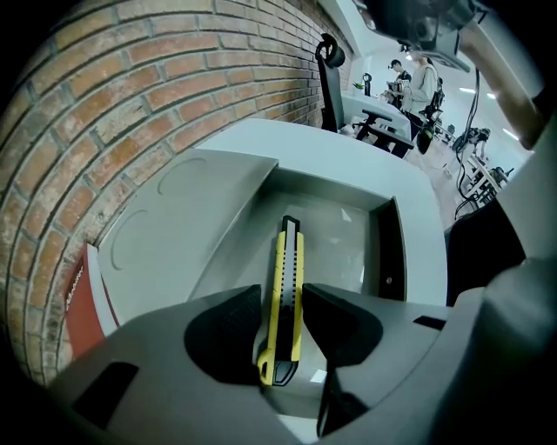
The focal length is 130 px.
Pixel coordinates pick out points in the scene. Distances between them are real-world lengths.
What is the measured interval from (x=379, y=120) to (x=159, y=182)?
136.9 cm

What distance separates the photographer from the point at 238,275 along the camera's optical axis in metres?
0.127

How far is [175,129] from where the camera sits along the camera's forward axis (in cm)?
22.5

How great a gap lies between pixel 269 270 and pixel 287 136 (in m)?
0.308

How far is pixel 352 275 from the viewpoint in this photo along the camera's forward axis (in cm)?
12.3

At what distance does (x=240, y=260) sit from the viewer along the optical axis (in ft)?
0.444

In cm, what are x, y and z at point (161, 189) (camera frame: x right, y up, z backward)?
(-15.6, 4.2, -13.6)

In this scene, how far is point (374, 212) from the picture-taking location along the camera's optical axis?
0.162m

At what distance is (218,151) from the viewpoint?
17.5 centimetres

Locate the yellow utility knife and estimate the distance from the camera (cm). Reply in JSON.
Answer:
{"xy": [287, 261], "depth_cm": 10.8}

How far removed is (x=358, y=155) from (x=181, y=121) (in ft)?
1.384

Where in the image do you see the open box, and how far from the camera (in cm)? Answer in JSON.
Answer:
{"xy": [339, 239], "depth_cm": 14.6}

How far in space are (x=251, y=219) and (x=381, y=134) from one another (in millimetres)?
671

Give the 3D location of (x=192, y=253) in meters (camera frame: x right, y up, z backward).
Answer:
(-0.069, -0.025, -0.092)

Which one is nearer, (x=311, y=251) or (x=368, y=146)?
(x=311, y=251)

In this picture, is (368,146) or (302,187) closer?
(302,187)

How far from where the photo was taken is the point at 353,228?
0.503 feet

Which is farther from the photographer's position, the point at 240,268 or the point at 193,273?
the point at 240,268

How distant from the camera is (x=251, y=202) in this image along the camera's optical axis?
13.0 centimetres
